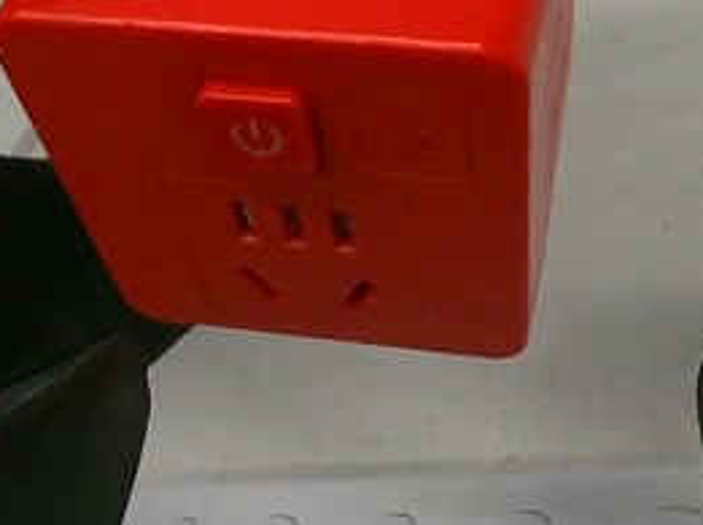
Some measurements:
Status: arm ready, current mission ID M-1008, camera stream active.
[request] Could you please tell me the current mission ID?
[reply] M-1008
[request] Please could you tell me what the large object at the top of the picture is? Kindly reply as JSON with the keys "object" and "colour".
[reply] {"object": "power socket", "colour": "red"}
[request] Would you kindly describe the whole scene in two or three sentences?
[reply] A red, box-shaped power socket with a power button and several slots fills much of the upper part of the view. Behind it is a pale, greyish-white surface with a few faint marks. Dark gripper parts show at the left, with a sliver of something dark at the right edge.
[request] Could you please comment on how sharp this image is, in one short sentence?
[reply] The image is somewhat soft and slightly blurry, though the main shapes are still clear.
[request] For this image, determine the depth of the plug near 316,39. [centimetres] Tell me briefly.
[reply] 10.6 centimetres from the camera.
